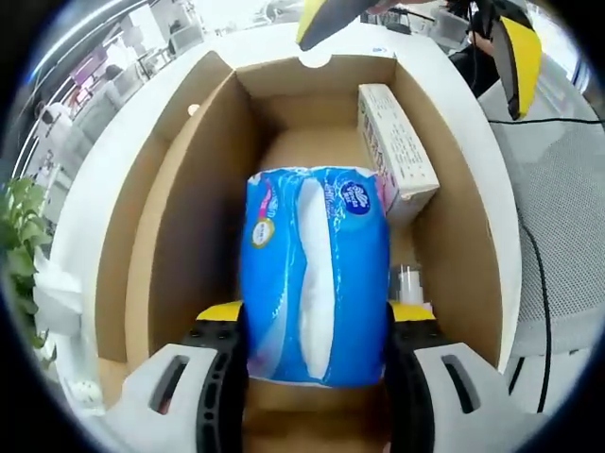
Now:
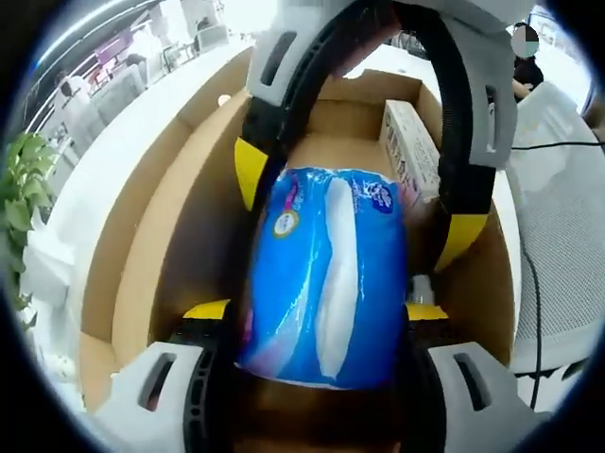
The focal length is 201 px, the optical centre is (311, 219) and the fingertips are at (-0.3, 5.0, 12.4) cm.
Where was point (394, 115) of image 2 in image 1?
[368, 102]
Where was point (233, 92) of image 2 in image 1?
[202, 100]
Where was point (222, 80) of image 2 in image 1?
[189, 88]
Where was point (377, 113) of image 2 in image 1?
[353, 100]
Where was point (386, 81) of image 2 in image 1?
[356, 65]
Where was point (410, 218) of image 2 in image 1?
[392, 214]
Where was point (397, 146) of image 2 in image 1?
[373, 136]
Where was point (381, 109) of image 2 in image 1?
[355, 96]
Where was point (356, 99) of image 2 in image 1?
[326, 89]
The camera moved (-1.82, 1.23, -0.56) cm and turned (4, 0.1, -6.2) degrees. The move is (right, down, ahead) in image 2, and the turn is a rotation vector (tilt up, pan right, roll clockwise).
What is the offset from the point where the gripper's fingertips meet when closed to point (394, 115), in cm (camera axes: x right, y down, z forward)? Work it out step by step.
In image 1: (368, 102)
Lens distortion: too large to triangulate
Depth: about 14.5 cm
Right of the camera: about 7.2 cm
Down from the camera: about -8.9 cm
From the fingertips = (right, down, depth) - fingertips = (7.2, -8.9, 14.5) - (-0.3, 5.0, 12.4) = (7.5, -13.9, 2.1) cm
If I closed now, would that point be between the fingertips? no
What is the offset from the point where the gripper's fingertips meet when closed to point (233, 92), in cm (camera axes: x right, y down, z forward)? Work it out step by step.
In image 1: (202, 100)
Lens distortion: too large to triangulate
Depth: about 18.4 cm
Right of the camera: about -8.8 cm
Down from the camera: about -14.5 cm
From the fingertips = (right, down, depth) - fingertips = (-8.8, -14.5, 18.4) - (-0.3, 5.0, 12.4) = (-8.5, -19.5, 6.0) cm
If I closed now, would that point be between the fingertips? no
